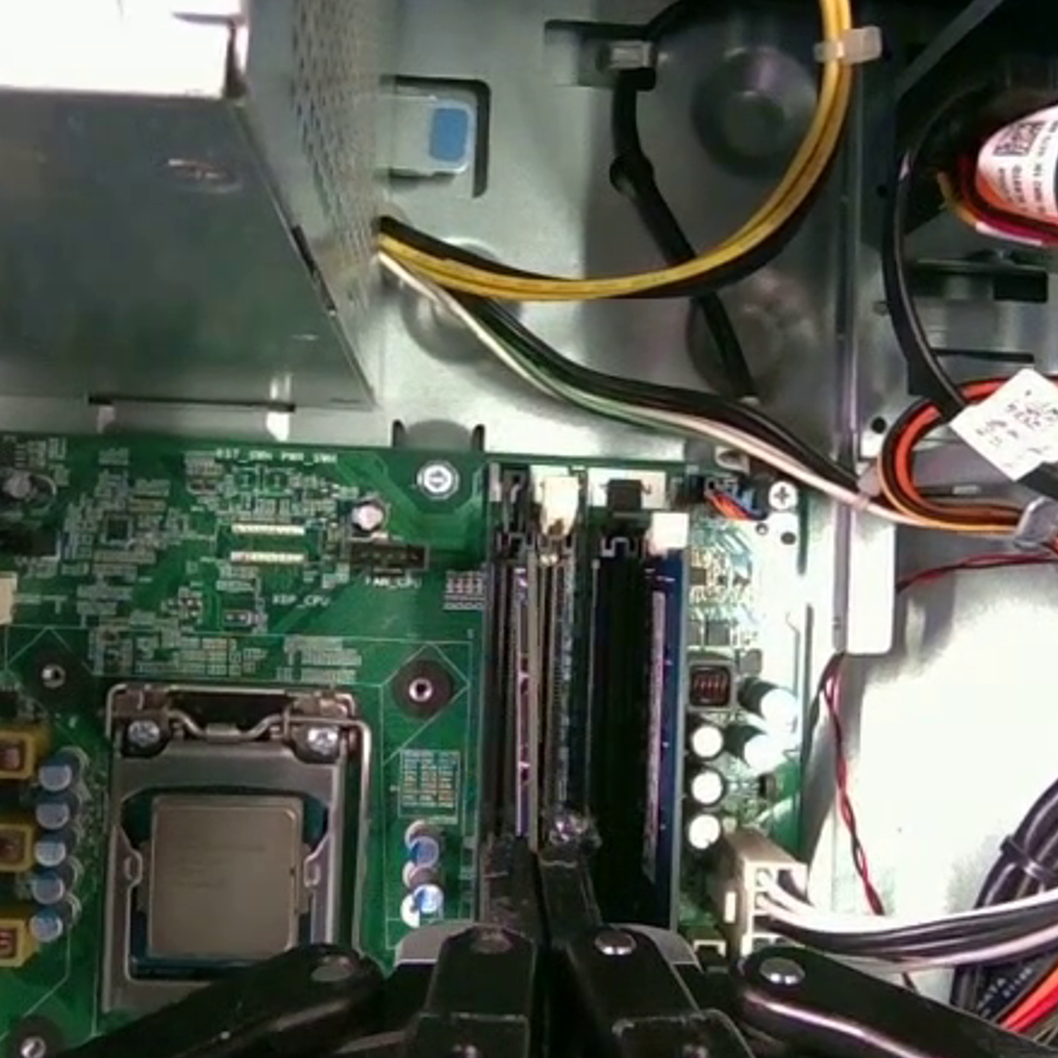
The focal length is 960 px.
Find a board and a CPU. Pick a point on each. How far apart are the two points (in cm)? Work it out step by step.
Board: at (191, 541), depth ≈ 19.7 cm
CPU: at (220, 876), depth ≈ 18.9 cm
Offset in the image plane ≈ 6.7 cm
Depth offset = 19.7 − 18.9 = 0.8 cm
Distance = √(offset in the image plane² + depth offset²) = √(6.7² + 0.8²) = 6.7 cm
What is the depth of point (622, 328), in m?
0.212
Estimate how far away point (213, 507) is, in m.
0.197
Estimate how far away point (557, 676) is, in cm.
19.1
